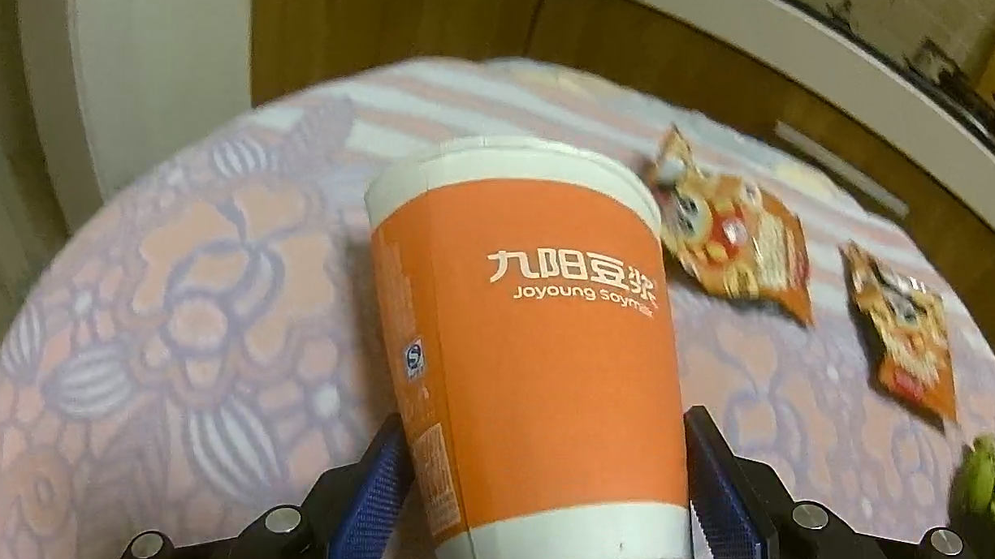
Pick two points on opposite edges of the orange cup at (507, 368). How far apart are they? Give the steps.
True size ≈ 6.7 cm
Opposite edges: (391, 382), (676, 348)
Apparent size = sqrt((676 - 391)^2 + (382 - 348)^2) = 287 px
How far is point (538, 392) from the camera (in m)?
0.09
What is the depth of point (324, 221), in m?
0.17
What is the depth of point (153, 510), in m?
0.09
